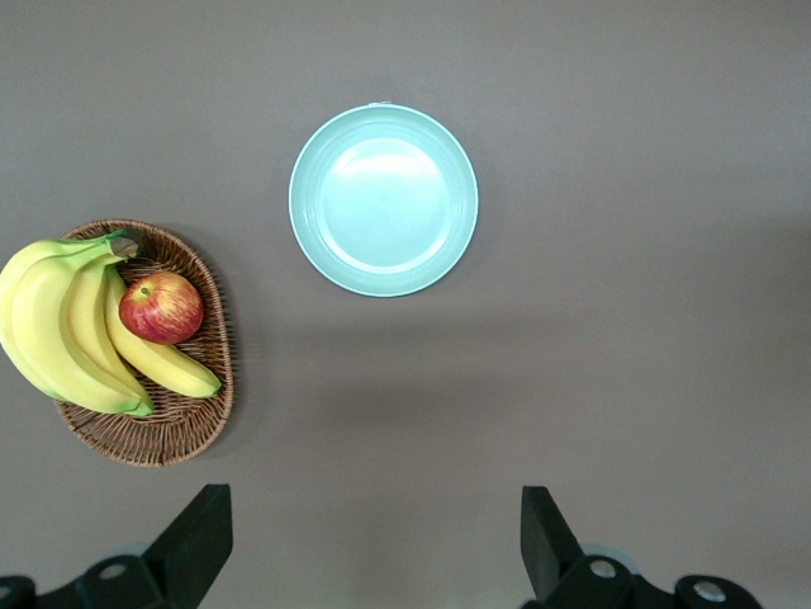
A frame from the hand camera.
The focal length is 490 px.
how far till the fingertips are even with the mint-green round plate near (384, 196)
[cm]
37.9
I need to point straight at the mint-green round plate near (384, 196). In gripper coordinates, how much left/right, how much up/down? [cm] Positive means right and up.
-1.7, 15.2
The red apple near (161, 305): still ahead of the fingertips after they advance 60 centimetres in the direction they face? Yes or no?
no
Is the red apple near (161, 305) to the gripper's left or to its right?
left
